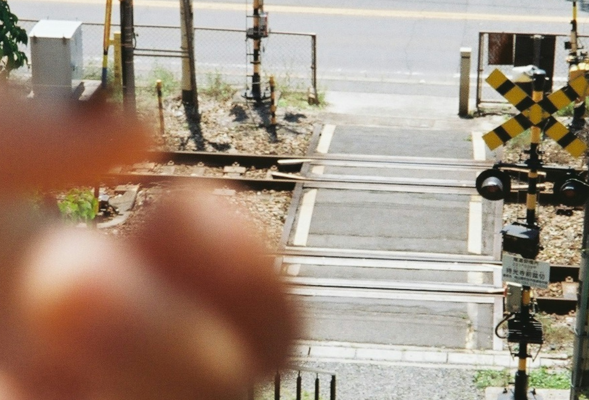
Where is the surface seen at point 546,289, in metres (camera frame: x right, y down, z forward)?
(2.98, 1.06, 12.78)

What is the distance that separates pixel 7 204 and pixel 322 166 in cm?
1484

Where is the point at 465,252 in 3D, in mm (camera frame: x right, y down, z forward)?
(2148, 657, 13637)

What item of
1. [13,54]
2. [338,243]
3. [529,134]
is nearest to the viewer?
[13,54]

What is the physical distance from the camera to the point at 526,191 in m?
15.1

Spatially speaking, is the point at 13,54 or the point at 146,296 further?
the point at 13,54

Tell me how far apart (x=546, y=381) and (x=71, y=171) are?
1048 centimetres

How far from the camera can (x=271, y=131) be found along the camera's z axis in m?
17.1

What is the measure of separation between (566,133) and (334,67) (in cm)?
1083

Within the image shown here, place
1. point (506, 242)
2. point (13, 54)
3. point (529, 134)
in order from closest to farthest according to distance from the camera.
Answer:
point (13, 54) → point (506, 242) → point (529, 134)

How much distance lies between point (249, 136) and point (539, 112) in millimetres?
7760

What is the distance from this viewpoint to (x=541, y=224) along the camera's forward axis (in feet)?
47.0

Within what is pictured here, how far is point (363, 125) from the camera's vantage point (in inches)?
687

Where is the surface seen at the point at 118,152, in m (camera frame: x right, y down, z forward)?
(-0.17, -0.05, 1.05)

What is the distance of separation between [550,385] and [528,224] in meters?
1.98

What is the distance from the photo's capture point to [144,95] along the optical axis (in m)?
2.72

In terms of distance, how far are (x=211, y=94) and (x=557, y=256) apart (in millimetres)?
7189

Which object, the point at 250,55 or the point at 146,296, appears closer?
the point at 146,296

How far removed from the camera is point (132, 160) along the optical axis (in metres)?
1.08

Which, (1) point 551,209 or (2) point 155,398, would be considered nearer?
(2) point 155,398

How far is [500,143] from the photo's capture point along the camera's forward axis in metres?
9.78

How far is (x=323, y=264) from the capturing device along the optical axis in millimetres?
13102

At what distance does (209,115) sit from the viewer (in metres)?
17.6
